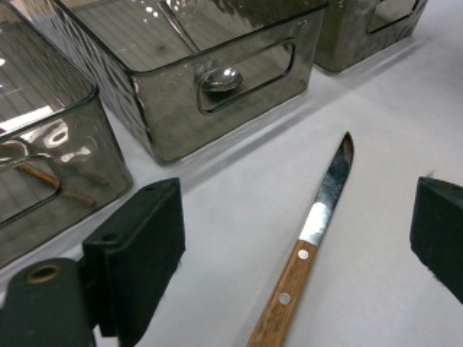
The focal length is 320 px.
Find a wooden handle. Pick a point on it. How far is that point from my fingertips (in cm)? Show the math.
Where the fingertips would meet: pixel (300, 194), depth: about 11.4 cm
Wooden handle: pixel (269, 330), depth: about 15.0 cm
Forward = object depth - fingertip depth = 15.0 - 11.4 = 3.6 cm
Right of the fingertips: about -1.1 cm
Down from the fingertips: about 6.8 cm
Total distance = sqrt(forward^2 + right^2 + down^2) = sqrt(3.6^2 + (-1.1)^2 + 6.8^2) = 7.8 cm
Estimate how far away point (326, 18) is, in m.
0.269
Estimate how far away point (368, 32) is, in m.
0.288
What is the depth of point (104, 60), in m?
0.181
